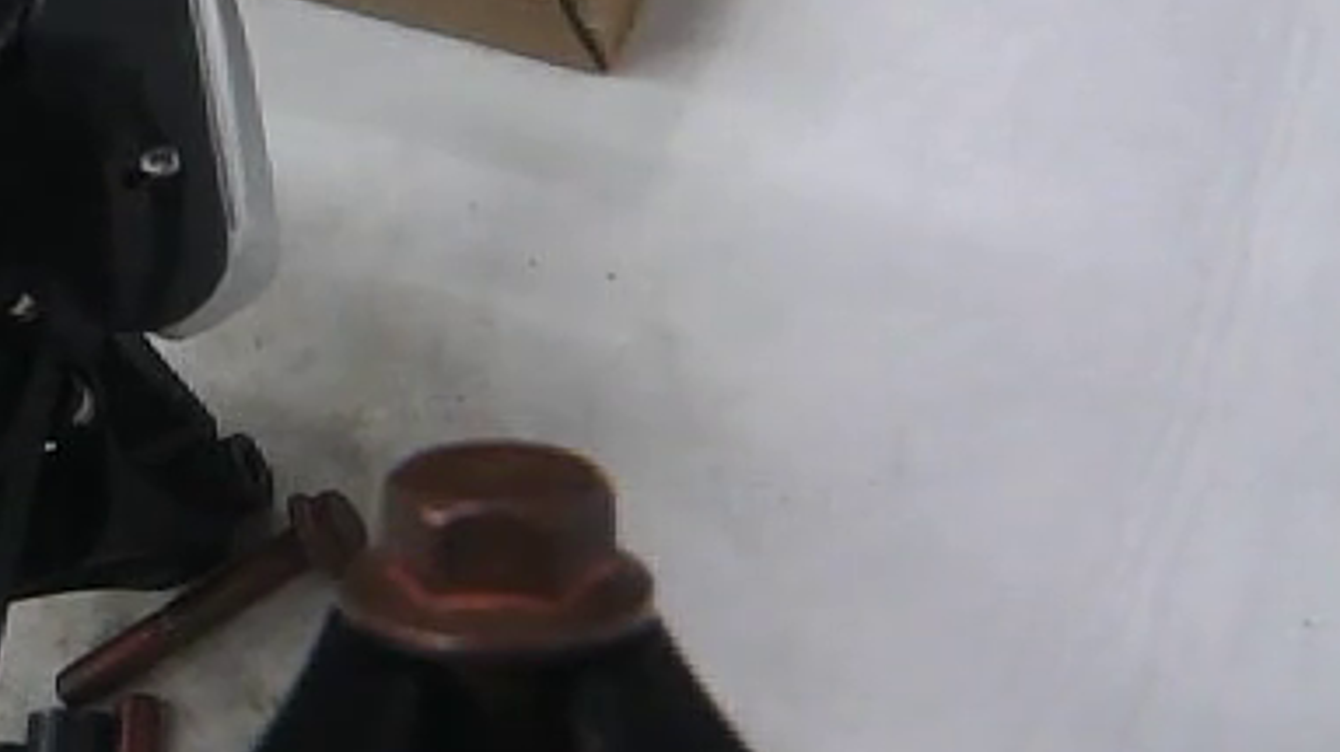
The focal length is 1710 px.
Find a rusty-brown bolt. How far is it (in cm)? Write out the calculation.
Location: (327, 536)
Opposite edges: (92, 704), (355, 507)
Apparent span = √((355 − 92)² + (704 − 507)²) = 329 px
Physical span ≈ 7.2 cm
Distance from the camera = focal length × physical span ÷ apparent span = 1710 × 7.2 ÷ 329 = 37.4 cm
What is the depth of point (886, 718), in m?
0.326
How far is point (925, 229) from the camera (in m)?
0.361
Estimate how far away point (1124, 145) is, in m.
0.356
